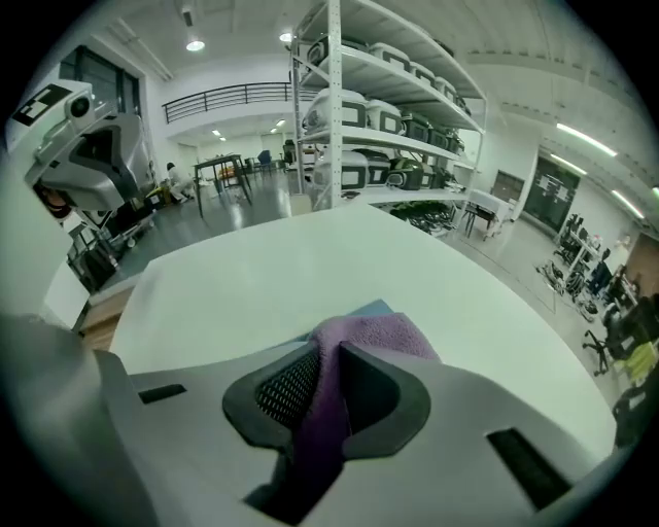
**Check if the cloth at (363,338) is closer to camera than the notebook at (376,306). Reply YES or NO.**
YES

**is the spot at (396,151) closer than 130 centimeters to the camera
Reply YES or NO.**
NO

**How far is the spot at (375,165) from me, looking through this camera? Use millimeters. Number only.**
1014

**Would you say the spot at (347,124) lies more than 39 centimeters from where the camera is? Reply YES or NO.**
YES

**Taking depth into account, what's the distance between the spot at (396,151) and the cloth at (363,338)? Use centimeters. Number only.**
441.9

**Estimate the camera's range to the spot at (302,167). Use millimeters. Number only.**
1121

